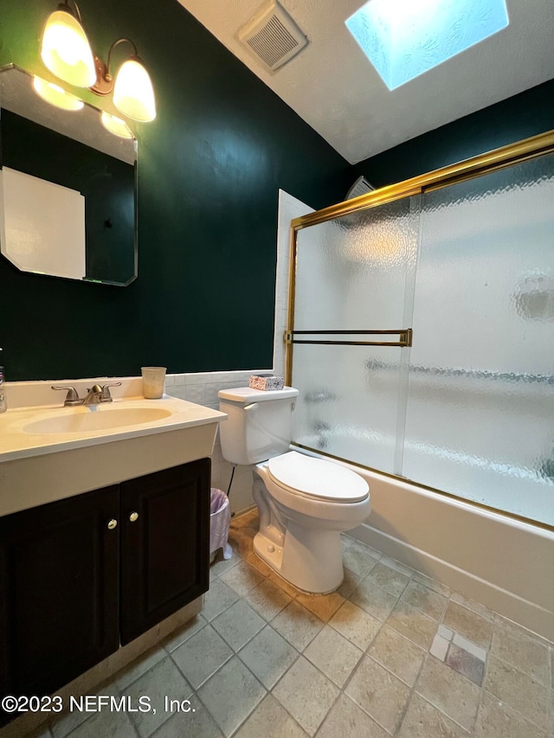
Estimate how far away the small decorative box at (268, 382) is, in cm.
147.6
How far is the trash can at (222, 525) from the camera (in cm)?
131.9
